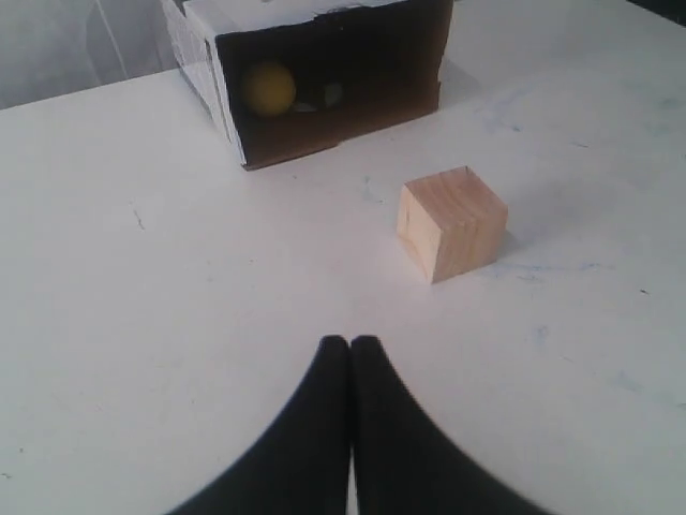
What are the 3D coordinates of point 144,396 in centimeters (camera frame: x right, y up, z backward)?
(-13.0, -10.7, -35.1)

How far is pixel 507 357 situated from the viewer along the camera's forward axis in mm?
373

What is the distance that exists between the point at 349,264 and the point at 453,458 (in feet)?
1.19

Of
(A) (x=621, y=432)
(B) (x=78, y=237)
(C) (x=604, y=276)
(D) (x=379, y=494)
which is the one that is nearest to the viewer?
(D) (x=379, y=494)

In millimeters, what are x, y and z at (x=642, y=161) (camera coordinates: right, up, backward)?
(301, 72, -532)

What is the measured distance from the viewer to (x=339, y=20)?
0.46m

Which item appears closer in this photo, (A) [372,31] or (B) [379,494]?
(B) [379,494]

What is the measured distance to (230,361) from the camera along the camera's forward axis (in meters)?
0.37

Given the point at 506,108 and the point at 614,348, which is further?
the point at 506,108

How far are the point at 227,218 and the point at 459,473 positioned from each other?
0.42 meters

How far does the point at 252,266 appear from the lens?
432mm

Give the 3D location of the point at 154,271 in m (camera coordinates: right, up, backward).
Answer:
(-0.151, -0.031, -0.428)

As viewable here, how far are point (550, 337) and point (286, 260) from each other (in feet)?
0.69

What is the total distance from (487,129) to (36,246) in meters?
0.45

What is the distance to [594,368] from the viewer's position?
36.7 centimetres

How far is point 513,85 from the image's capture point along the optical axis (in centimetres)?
63.8

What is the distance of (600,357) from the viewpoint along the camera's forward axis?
0.37 metres

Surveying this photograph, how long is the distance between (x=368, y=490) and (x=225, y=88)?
0.43 metres

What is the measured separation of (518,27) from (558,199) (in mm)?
365

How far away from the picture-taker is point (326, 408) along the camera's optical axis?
0.09 meters

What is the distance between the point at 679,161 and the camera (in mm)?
533

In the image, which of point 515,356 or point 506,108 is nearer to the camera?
point 515,356

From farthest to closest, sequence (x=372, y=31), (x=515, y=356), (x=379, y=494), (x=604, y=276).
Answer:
(x=372, y=31) → (x=604, y=276) → (x=515, y=356) → (x=379, y=494)
